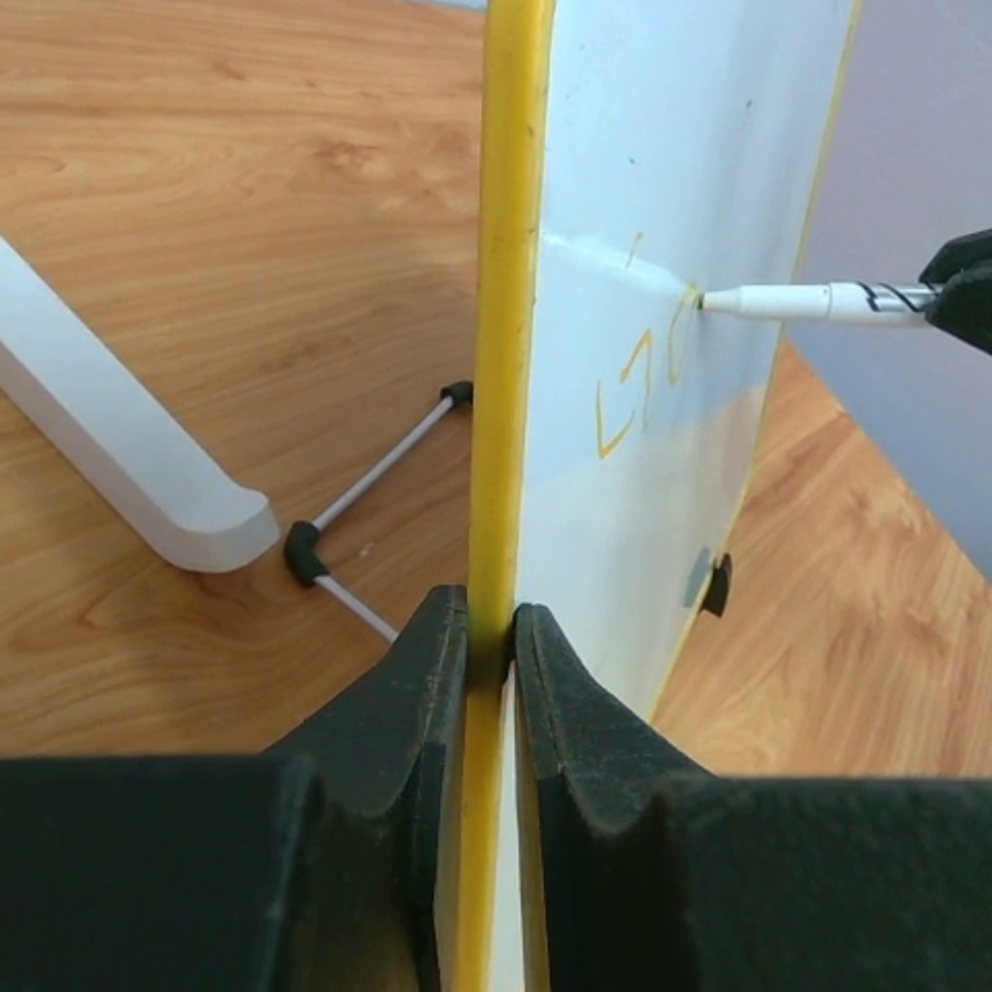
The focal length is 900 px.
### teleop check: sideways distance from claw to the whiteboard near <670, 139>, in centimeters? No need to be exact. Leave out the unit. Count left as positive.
-3

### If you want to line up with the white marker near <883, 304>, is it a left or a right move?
right

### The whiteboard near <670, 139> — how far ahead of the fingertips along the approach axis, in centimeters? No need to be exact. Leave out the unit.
6

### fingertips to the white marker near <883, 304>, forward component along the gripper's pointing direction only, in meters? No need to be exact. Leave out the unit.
0.09

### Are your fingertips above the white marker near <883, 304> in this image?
no

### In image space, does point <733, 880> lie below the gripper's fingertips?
yes

